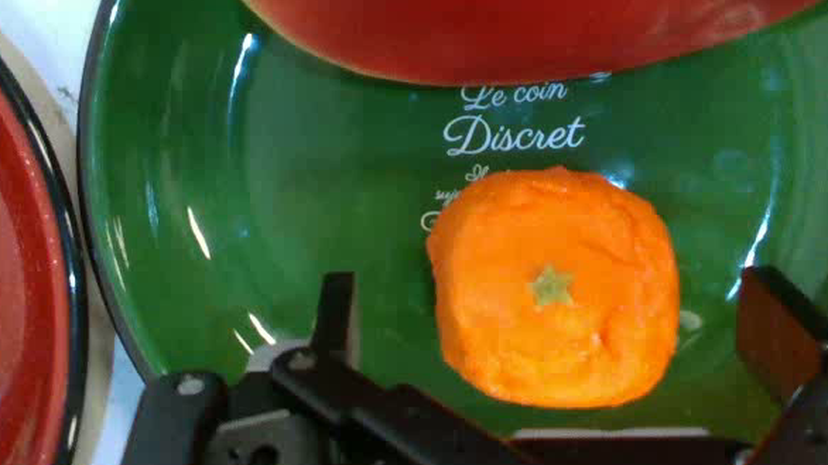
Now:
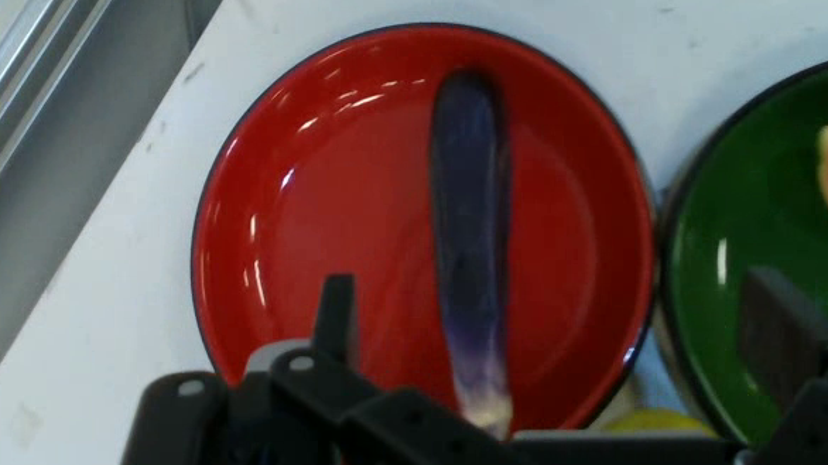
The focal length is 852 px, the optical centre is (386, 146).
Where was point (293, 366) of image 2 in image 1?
on the gripper
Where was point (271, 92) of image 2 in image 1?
out of view
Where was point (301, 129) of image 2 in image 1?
out of view
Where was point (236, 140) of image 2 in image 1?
out of view
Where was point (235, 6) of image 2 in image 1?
out of view
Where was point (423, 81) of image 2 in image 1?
out of view
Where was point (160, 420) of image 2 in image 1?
on the gripper
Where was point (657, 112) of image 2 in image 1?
out of view
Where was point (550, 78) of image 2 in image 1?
out of view
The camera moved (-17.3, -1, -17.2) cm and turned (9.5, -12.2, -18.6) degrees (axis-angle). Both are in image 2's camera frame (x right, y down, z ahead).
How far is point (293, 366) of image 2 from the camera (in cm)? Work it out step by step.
Same point in image 1: it moves with the camera, so can't triangulate
Depth by eye: about 12.8 cm
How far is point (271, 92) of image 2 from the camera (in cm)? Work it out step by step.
Same point in image 1: out of view, so can't triangulate
Depth by eye: about 48.3 cm
